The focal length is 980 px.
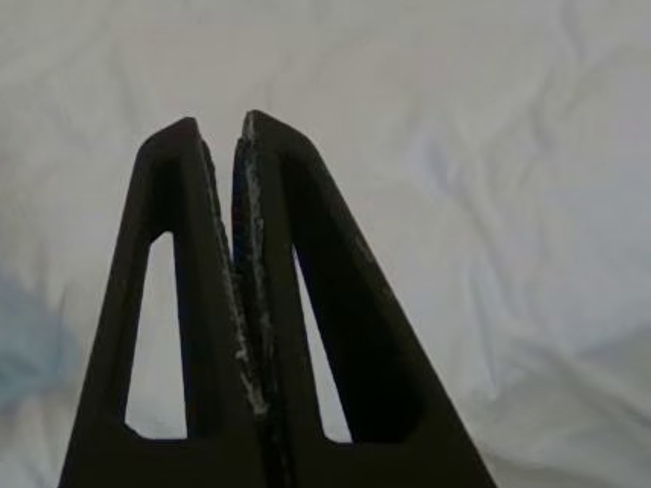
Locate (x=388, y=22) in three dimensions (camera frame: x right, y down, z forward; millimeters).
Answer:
(48, -181, 805)

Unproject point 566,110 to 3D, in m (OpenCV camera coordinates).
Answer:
(0.161, -0.093, 0.703)

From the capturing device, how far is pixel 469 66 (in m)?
0.751

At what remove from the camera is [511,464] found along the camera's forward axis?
60.3cm

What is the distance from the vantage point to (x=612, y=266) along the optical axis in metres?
0.619

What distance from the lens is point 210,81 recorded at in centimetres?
77.4

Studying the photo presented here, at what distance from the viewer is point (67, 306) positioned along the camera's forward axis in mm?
610

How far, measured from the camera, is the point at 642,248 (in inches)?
24.63

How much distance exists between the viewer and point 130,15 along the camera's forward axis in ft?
2.844

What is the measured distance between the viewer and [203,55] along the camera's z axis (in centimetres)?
80.6

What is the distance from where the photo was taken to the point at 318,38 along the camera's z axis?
79.9 cm

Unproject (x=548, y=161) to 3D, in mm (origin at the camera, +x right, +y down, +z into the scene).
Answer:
(142, -55, 671)
